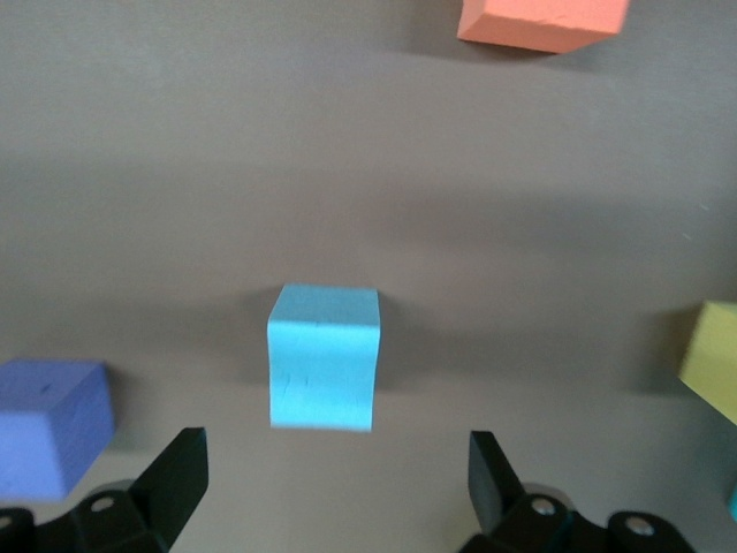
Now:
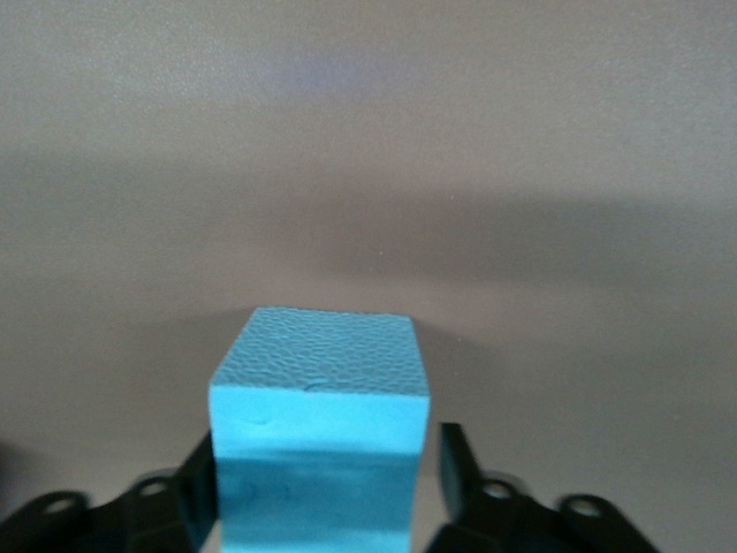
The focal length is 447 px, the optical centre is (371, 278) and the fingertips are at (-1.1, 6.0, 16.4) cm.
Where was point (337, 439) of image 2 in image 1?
[333, 350]
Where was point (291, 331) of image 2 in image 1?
[307, 297]
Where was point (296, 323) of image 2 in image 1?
[309, 293]
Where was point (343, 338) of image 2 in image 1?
[336, 301]
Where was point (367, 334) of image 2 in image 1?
[350, 299]
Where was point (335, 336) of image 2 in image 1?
[331, 300]
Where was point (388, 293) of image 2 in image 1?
[364, 274]
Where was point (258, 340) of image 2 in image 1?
[288, 301]
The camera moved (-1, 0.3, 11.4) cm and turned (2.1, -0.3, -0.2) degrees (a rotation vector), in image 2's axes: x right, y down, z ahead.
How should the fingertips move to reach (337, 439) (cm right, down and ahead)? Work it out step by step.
In image 1: (333, 350)
Lens distortion: small
Without the rotation = (333, 350) rotated by (-2.1, 0.3, 0.2) degrees = (335, 367)
Shift in y = 367 - 439 = -72 px
Pixels from centre = 367 - 278 = 89 px
Depth = (focal length * move down - pixels from centre * move ahead) / shift = (447 * 0.3 - 89 * 11.4) / (-72) = (134.1 - 1014.6) / (-72) = -880.5 / (-72) = 12.2 cm
Right of the camera = (x - centre x) * depth / focal length = (337 - 371) * 12.2 / 447 = -0.9 cm
Down from the camera = (y - centre y) * depth / focal length = (439 - 278) * 12.2 / 447 = 4.4 cm
Offset = (right, down, depth) - fingertips = (-0.9, 4.4, 12.2) - (-1.1, 6.0, 16.4) = (0.2, -1.6, -4.2) cm
Would the fingertips close on that exact spot? no
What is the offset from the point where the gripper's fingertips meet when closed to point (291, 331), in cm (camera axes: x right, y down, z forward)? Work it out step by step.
In image 1: (307, 297)
Lens distortion: small, but the parallax is too slight for a reliable depth
Depth by eye ≈ 15.4 cm
Right of the camera = (x - centre x) * depth / focal length = (291 - 371) * 15.4 / 447 = -2.8 cm
Down from the camera = (y - centre y) * depth / focal length = (331 - 278) * 15.4 / 447 = 1.8 cm
Offset = (right, down, depth) - fingertips = (-2.8, 1.8, 15.4) - (-1.1, 6.0, 16.4) = (-1.7, -4.2, -1.0) cm
Would the fingertips close on that exact spot? no
